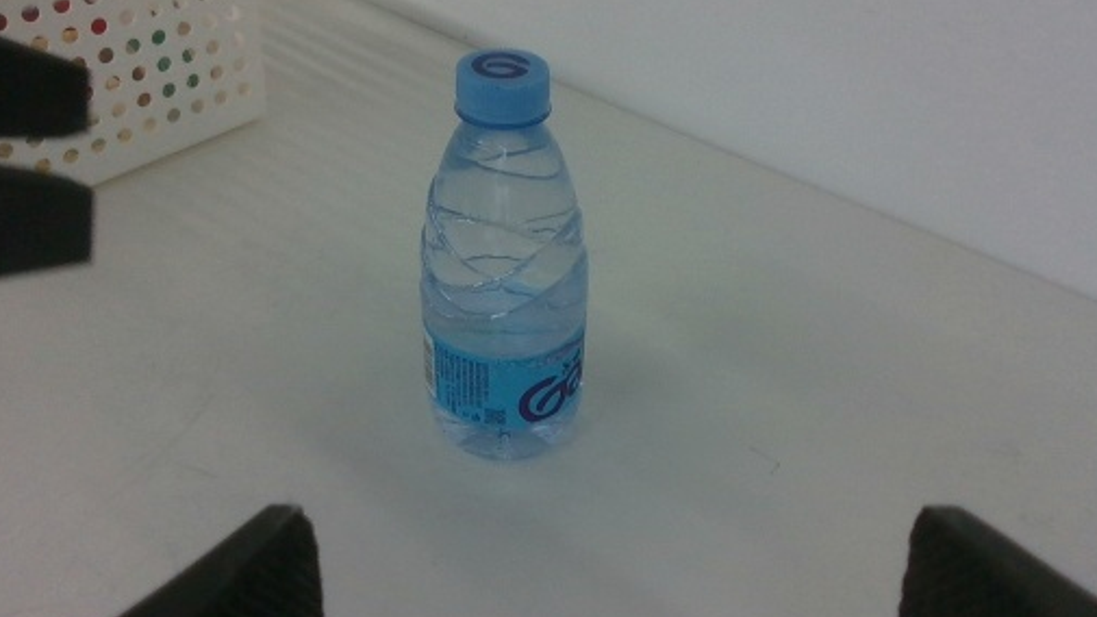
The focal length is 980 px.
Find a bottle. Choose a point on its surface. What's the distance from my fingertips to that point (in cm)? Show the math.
Where the fingertips would meet: pixel (618, 571), depth ≈ 11.9 cm
Bottle: pixel (502, 257), depth ≈ 34.4 cm
Ahead = object depth - fingertip depth = 34.4 - 11.9 = 22.5 cm
Right of the fingertips ≈ -2.8 cm
Down from the fingertips ≈ -5.0 cm
Total distance = sqrt(ahead^2 + right^2 + down^2) = sqrt(22.5^2 + (-2.8)^2 + (-5.0)^2) = 23.2 cm
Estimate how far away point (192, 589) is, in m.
0.09
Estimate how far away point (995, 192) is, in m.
0.52
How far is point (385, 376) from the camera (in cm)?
44.8
